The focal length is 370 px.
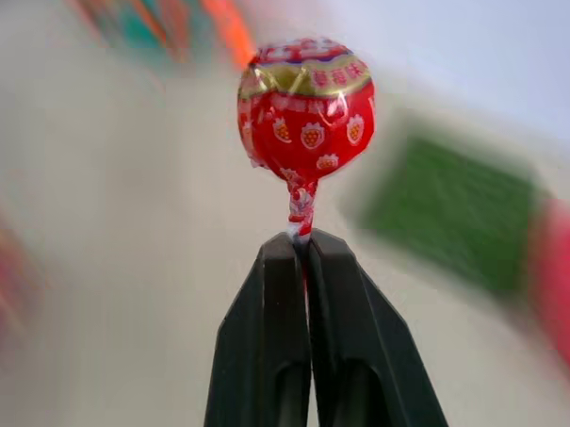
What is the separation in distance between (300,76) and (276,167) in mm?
21

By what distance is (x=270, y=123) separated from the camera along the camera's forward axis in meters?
0.082

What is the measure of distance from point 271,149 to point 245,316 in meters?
0.038

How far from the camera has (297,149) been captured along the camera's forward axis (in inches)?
3.23

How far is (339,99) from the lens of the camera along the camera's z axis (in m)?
0.080

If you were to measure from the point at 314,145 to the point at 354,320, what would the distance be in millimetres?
38

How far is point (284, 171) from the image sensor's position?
86mm

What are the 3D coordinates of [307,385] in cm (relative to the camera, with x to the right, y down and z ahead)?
(0.4, 2.8, 6.1)

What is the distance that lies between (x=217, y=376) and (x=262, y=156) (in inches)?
1.91

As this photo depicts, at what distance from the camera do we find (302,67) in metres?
0.083

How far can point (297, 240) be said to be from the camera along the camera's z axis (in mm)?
90

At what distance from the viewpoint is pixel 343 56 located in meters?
0.086

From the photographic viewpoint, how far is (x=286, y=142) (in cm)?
8.2

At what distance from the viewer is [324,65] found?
8.3 centimetres

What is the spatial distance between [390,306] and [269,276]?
0.076ft

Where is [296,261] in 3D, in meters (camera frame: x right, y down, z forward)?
(0.002, 0.010, 0.077)

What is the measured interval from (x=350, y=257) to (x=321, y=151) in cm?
2.4

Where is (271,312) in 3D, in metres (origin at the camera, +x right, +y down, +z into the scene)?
(-0.002, 0.017, 0.064)
